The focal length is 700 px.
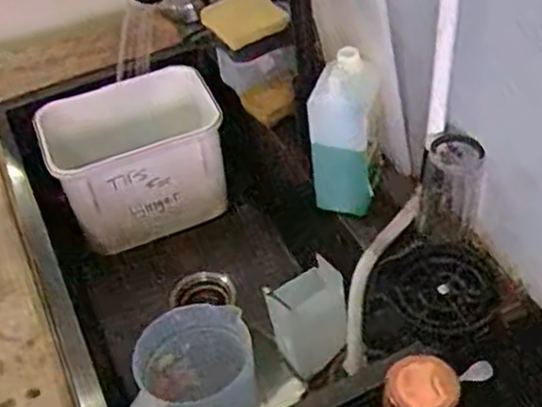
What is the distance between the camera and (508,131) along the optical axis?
0.74m

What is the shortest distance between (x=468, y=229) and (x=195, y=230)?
1.798ft

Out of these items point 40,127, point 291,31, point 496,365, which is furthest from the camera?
point 40,127

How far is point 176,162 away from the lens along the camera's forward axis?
3.616ft

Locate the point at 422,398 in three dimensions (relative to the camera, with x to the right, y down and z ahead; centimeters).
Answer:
(12.4, 16.0, 57.4)

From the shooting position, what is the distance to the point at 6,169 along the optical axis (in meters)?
1.04

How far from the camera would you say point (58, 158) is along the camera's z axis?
1.22 metres

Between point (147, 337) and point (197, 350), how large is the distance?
65 millimetres

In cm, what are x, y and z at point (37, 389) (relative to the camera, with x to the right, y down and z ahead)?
(-25.9, 20.7, 78.9)

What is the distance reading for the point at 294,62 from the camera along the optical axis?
1.12 m

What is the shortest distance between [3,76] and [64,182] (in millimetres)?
316

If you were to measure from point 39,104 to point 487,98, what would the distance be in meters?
0.78

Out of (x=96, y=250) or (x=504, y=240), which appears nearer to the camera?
(x=504, y=240)

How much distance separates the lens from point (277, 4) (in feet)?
3.68

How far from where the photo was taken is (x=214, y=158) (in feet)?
3.71

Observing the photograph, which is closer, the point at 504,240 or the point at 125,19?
the point at 504,240

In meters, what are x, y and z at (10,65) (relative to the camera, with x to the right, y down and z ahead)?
(-0.463, -0.245, 1.264)

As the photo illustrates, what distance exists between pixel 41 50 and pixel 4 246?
1.448ft

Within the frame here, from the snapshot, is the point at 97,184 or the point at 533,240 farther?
the point at 97,184

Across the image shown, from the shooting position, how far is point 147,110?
49.18 inches

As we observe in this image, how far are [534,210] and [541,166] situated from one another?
2.13 inches

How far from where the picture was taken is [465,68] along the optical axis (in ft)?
2.50

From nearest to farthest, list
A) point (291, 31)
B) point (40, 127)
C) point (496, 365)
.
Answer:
point (496, 365)
point (291, 31)
point (40, 127)
